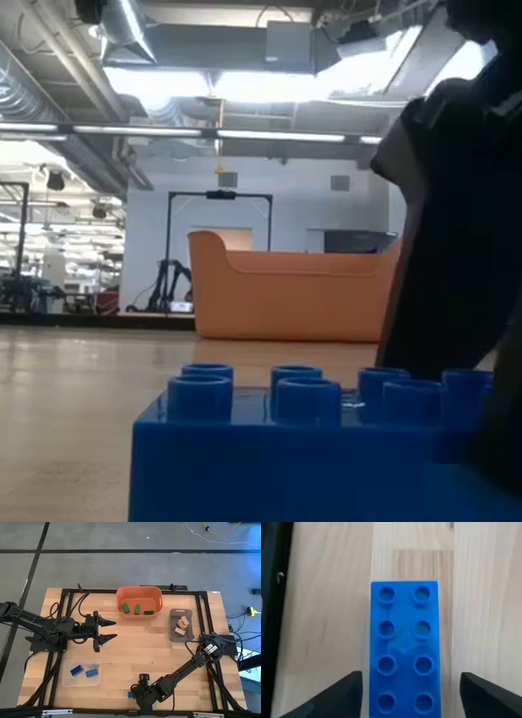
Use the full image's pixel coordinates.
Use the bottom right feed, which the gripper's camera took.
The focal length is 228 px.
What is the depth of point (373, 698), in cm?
9.6
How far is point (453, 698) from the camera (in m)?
0.115
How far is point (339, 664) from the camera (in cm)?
12.0
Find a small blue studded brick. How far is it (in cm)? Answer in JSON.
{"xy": [405, 650], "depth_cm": 9.9}
